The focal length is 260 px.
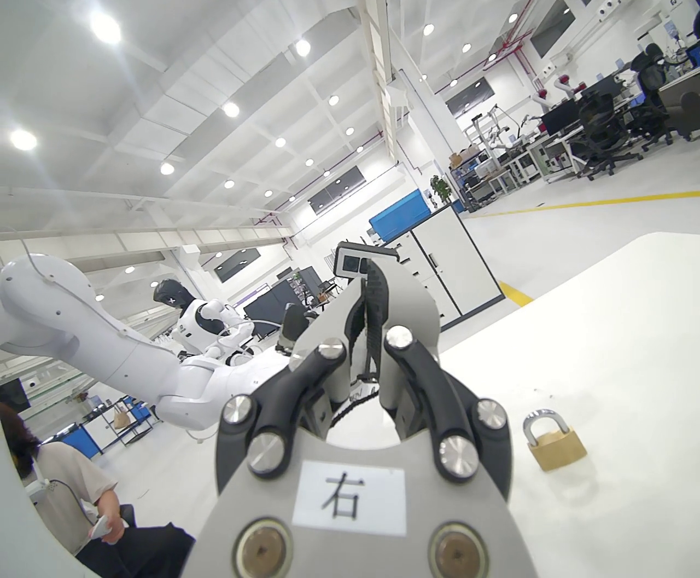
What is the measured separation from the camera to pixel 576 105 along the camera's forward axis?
3.743m

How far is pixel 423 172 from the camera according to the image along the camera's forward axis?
6.511 meters

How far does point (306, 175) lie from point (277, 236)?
178.8cm

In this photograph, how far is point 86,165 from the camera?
130.84 inches

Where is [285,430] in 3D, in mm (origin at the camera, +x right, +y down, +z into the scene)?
(-17, 38, 62)

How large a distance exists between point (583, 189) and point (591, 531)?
4.603 m

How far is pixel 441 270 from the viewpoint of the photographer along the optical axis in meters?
2.151

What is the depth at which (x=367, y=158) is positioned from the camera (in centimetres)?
646.7

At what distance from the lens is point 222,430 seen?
65 mm

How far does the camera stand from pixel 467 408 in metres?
0.068

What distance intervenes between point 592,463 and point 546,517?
0.063 metres

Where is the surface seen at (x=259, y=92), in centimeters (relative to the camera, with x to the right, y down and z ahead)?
(-153.5, -295.3, 408.1)

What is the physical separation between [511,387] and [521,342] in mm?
97

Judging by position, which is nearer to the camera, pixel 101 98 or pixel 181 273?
pixel 101 98

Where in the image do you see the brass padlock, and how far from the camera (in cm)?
(554, 443), 22.3 cm

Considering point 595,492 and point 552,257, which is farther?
point 552,257

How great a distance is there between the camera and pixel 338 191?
6556mm

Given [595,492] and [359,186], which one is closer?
[595,492]
